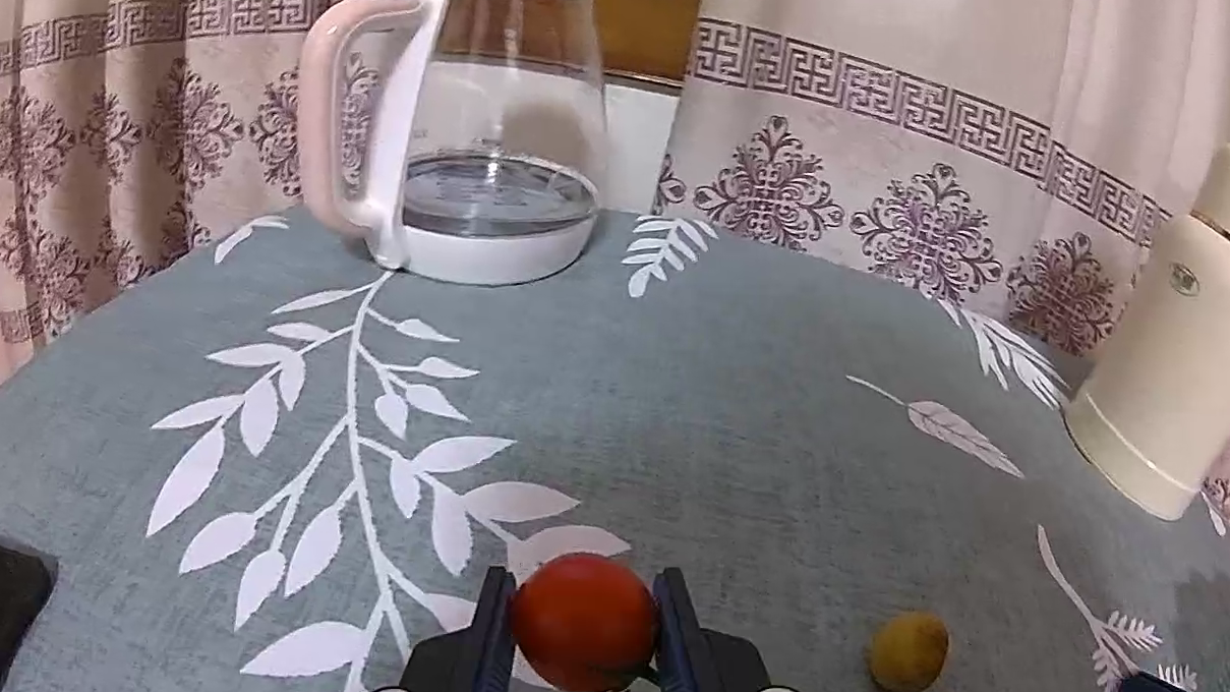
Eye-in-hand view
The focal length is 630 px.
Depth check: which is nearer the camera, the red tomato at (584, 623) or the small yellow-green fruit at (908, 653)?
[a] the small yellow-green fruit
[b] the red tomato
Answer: [b] the red tomato
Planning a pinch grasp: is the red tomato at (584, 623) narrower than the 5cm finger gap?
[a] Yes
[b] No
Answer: [a] Yes
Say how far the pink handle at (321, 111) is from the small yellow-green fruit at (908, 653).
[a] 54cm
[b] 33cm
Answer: [b] 33cm
